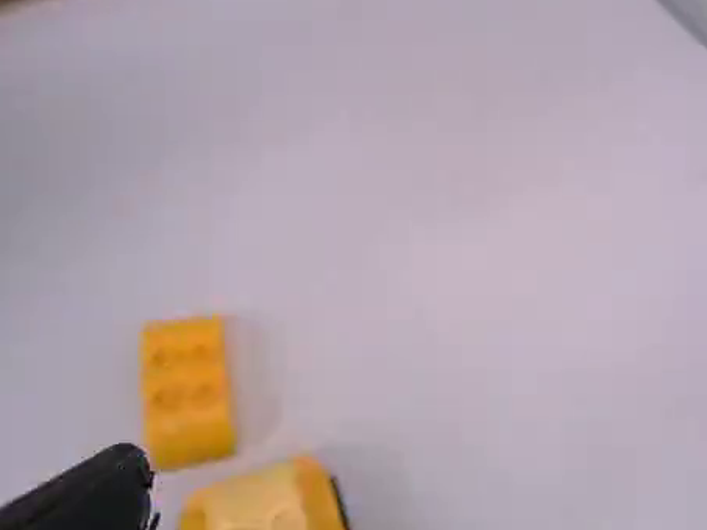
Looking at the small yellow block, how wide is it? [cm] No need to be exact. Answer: The small yellow block: about 3 centimetres.
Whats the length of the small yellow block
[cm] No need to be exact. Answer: It measures roughly 6 centimetres.
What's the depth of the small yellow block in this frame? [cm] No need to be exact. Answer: Roughly 24 centimetres from the viewpoint.
